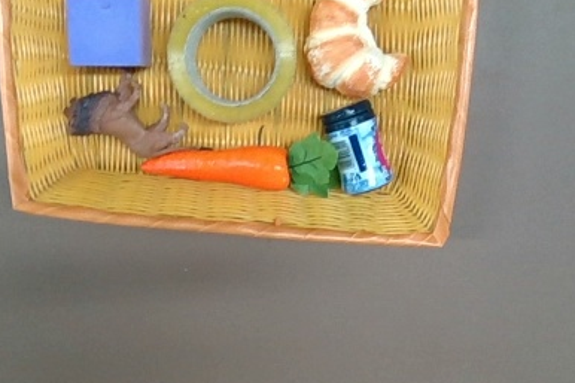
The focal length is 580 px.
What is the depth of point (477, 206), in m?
0.58
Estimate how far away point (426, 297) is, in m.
0.60
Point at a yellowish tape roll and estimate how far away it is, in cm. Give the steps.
Position in the image: (219, 6)
Edges: (169, 56), (295, 56)
Size in pixels = 295 - 169 = 126 px
Actual size ≈ 11.0 cm
Depth = focal length × actual size / size in pixels = 580 × 11.0 / 126 = 50.6 cm
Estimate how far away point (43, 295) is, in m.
0.60
